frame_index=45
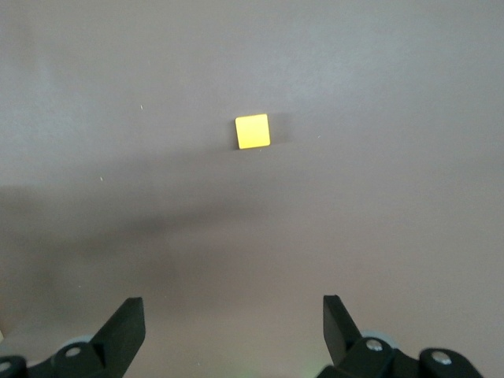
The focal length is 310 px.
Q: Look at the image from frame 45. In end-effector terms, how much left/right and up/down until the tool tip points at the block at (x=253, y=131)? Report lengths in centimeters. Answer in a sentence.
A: The end effector points straight at the block at (x=253, y=131) after shifting 1 centimetre to the right and 11 centimetres up.
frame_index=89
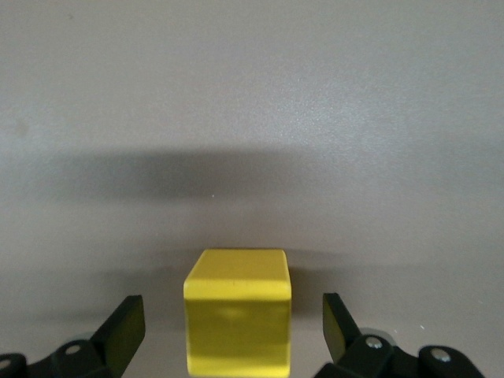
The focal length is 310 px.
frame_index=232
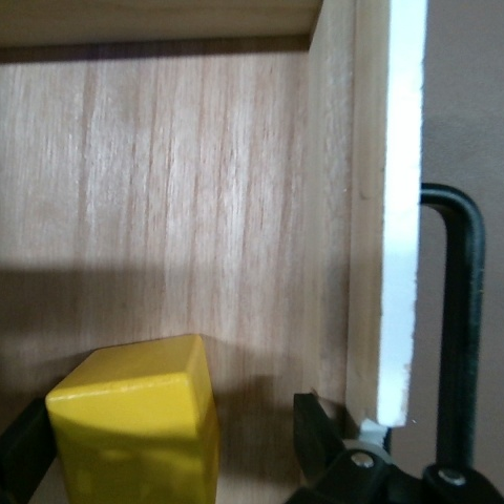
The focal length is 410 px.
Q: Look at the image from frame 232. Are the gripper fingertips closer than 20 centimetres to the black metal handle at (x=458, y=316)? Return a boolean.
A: true
